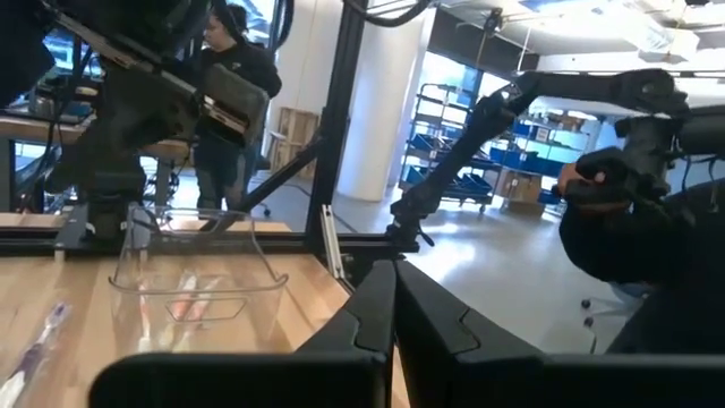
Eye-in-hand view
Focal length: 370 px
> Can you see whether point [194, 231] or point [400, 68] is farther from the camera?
point [400, 68]
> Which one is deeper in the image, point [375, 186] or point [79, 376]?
point [375, 186]
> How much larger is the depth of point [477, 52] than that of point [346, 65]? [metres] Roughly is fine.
~4.3 metres
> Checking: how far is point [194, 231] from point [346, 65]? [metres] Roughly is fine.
~0.4 metres
